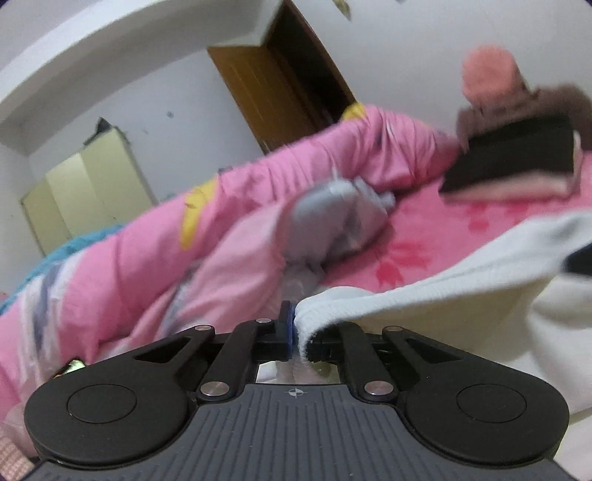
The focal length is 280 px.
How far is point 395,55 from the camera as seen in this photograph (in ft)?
4.258

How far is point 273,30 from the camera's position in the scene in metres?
2.108

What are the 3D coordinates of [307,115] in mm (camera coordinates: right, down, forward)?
(102, -1280, 2556)

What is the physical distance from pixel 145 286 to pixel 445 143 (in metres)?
0.761

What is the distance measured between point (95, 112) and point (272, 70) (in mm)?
1810

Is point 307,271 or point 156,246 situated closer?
point 156,246

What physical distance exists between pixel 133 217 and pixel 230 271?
1.827 metres

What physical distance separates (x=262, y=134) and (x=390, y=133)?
5.588 ft

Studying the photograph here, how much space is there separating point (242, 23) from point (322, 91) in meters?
1.253

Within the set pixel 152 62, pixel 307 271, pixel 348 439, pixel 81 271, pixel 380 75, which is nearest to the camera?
pixel 348 439

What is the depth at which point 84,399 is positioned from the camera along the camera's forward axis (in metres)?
0.044

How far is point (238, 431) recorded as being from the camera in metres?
0.046

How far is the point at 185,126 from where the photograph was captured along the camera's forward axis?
2250mm

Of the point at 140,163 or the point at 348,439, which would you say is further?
the point at 140,163

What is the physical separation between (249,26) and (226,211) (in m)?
2.929

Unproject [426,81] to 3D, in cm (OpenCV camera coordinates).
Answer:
(73.2, -91.9, 125.1)

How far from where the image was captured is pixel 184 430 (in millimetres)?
45

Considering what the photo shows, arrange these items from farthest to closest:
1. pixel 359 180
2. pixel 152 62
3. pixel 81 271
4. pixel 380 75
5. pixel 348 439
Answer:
pixel 152 62, pixel 380 75, pixel 359 180, pixel 81 271, pixel 348 439

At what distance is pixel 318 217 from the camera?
42.6 centimetres

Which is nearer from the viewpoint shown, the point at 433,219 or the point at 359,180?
the point at 433,219

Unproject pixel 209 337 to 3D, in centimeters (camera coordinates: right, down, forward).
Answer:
(-3.0, 3.2, 8.9)

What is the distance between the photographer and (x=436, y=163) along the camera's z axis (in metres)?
0.638

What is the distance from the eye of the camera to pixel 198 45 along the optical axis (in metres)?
2.143
